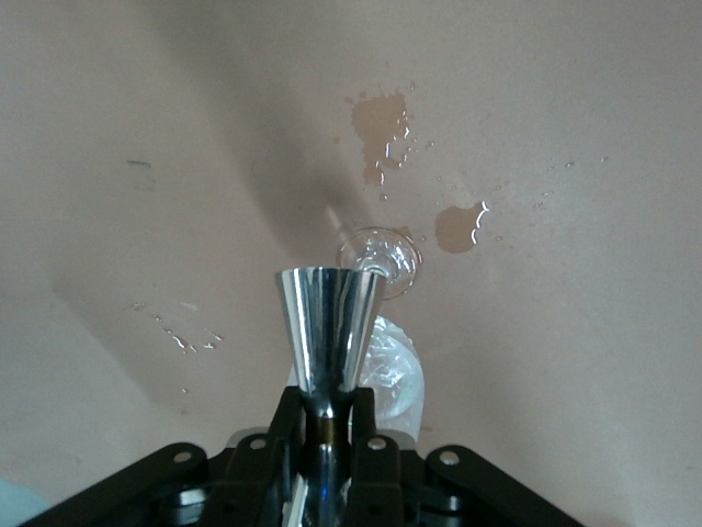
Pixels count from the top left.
Question: what's the real distance pixel column 32, row 91 to the chrome cone-shaped measure at column 327, row 331
Tell me briefly.
Answer: Estimated: 345 millimetres.

Question: Do you think pixel column 26, row 394 or the chrome cone-shaped measure at column 327, row 331 is closer to the camera? Tell me briefly.
Answer: That's the chrome cone-shaped measure at column 327, row 331.

Question: What margin of depth does pixel column 663, row 428 have over pixel column 275, row 210? Tell me briefly.
Answer: 61 millimetres.

